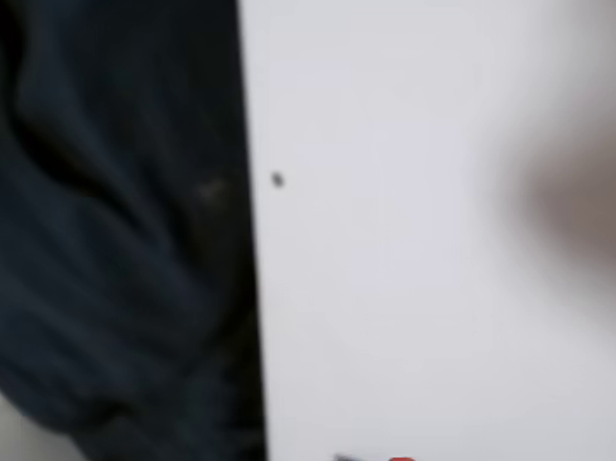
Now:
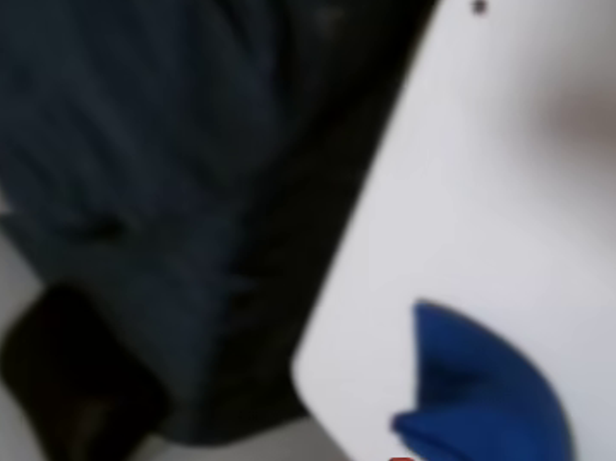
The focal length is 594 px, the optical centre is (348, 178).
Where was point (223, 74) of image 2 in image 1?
[136, 262]
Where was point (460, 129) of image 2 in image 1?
[305, 293]
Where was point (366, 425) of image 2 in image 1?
out of view
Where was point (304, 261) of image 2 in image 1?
hidden
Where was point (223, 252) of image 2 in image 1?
[215, 413]
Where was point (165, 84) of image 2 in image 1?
[92, 282]
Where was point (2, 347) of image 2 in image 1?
out of view
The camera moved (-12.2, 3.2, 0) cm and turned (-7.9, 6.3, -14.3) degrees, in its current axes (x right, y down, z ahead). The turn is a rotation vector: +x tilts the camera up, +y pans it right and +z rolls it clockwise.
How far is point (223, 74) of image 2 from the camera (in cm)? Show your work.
Match in image 1: (136, 262)
Lens distortion: small
Corrected for the turn = (136, 262) rotated by (7.9, -6.3, 14.3) degrees = (56, 117)
Disparity in x = 56 - 223 = -167 px
Pixels from centre = 56 - 348 = -292 px
Depth = (focal length * move right - pixels from centre * move ahead) / disparity = (594 * (-12.2) - (-292) * 0) / (-167) = (-7246.8 - 0) / (-167) = -7246.8 / (-167) = 43.4 cm
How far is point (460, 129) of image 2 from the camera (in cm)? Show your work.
Match in image 1: (305, 293)
Lens distortion: small
Corrected for the turn = (305, 293) rotated by (7.9, -6.3, 14.3) degrees = (223, 189)
Disparity in x = 223 - 460 = -237 px
Pixels from centre = 223 - 348 = -125 px
Depth = (focal length * move right - pixels from centre * move ahead) / disparity = (594 * (-12.2) - (-125) * 0) / (-237) = (-7246.8 - 0) / (-237) = -7246.8 / (-237) = 30.6 cm
